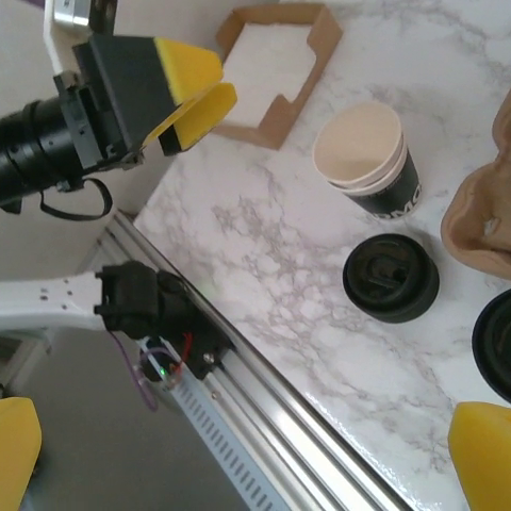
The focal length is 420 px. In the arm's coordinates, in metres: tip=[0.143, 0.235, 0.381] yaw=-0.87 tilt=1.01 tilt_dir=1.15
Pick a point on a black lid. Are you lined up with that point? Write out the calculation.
Black lid: at (392, 281)
Going straight down, the gripper lands at: (485, 448)
Error right in the image ~ -0.043 m
Error up in the image ~ 0.150 m
Image right, in the arm's axes = (cos(yaw), sin(yaw)) = (cos(-0.87), sin(-0.87)) = (0.645, -0.764)
Image up, in the arm's axes = (-sin(yaw), cos(yaw)) = (0.764, 0.645)
Move = error right * image right + error up * image up = -0.043 * (0.645, -0.764) + 0.150 * (0.764, 0.645) = (0.087, 0.130) m
Goal = tip + move = (0.143, 0.235) + (0.087, 0.130) = (0.230, 0.365) m
Length of the move = sqrt(0.087**2 + 0.130**2) = 0.156 m
Lined up (within 0.02 m)? 0.156 >= 0.02, so no
